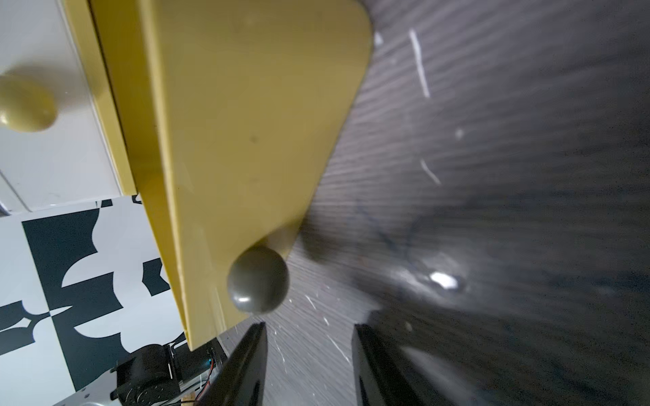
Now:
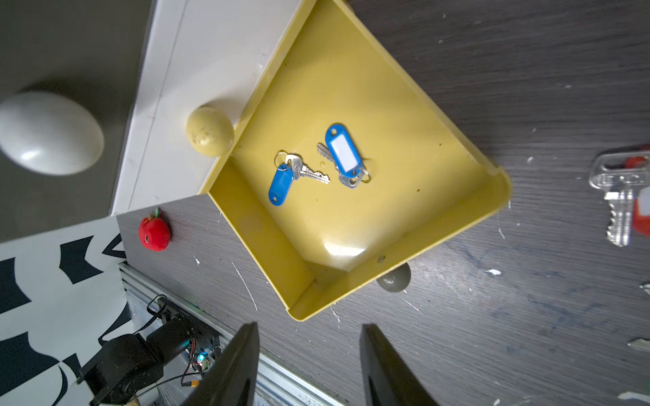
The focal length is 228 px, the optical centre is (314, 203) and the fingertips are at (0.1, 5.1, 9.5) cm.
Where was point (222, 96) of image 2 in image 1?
[26, 62]
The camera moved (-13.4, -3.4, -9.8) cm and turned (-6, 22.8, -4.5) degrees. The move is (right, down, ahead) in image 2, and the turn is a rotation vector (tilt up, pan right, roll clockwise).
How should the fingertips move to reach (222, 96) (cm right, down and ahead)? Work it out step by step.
Same point in image 1: (26, 62)
Lens distortion: small
With the camera's turn undone = (26, 62) rotated by (6, -22.8, 4.5) degrees = (-600, -290)
Shift in x = -600 - 222 = -822 px
Pixels from centre = -600 - 314 = -914 px
Depth = (focal length * move right - pixels from centre * move ahead) / shift = (228 * (-13.4) - (-914) * (-9.8)) / (-822) = (-3055.2 - 8957.2) / (-822) = -12012.4 / (-822) = 14.6 cm
Right of the camera ≈ -5.9 cm
Down from the camera ≈ -6.4 cm
From the fingertips = (right, down, depth) - fingertips = (-5.9, -6.4, 14.6) - (0.1, 5.1, 9.5) = (-6.0, -11.5, 5.1) cm
Between the fingers? no
